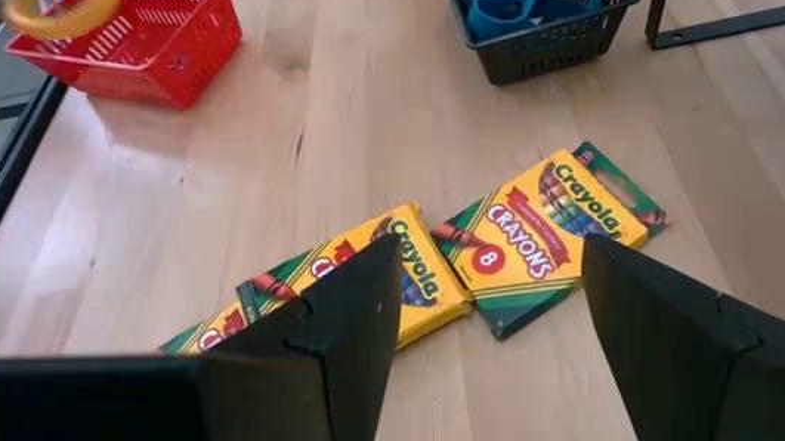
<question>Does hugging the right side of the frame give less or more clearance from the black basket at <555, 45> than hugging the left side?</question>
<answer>less</answer>
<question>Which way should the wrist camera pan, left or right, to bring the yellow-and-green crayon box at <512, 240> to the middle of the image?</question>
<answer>right</answer>
